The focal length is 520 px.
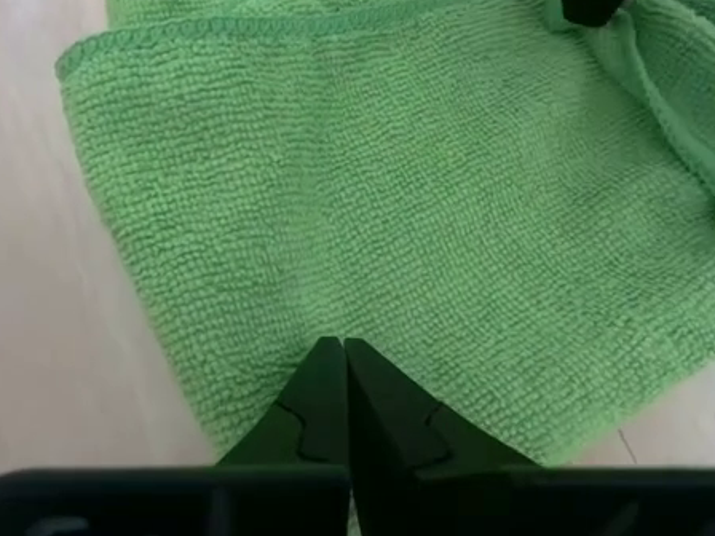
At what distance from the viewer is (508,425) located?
117 mm

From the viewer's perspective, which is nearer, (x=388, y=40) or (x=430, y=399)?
(x=430, y=399)

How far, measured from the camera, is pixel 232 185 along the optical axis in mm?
114

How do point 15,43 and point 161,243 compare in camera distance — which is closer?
point 161,243

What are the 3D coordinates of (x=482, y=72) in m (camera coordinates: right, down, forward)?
(0.034, -0.053, 0.144)

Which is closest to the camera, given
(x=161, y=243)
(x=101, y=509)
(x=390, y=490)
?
(x=101, y=509)

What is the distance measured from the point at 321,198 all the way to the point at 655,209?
85 mm

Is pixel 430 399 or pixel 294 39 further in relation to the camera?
pixel 294 39

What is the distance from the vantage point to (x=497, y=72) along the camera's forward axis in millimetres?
145

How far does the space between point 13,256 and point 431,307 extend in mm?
104

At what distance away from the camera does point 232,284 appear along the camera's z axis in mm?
109

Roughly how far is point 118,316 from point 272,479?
9.9 centimetres

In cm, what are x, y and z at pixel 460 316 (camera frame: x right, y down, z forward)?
(2.3, 1.1, 12.3)

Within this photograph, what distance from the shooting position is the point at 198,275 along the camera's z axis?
107 millimetres

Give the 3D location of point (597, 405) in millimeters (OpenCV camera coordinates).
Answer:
(54, 31, 122)

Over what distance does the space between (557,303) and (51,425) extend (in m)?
0.121

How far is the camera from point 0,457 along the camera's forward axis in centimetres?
10.6

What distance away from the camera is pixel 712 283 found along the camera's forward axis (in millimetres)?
130

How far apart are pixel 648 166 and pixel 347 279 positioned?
87 millimetres

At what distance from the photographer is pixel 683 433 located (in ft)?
0.436

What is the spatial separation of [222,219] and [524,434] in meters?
0.082

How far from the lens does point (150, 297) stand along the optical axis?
10.4cm

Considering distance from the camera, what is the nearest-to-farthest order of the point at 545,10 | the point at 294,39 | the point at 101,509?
the point at 101,509 → the point at 294,39 → the point at 545,10
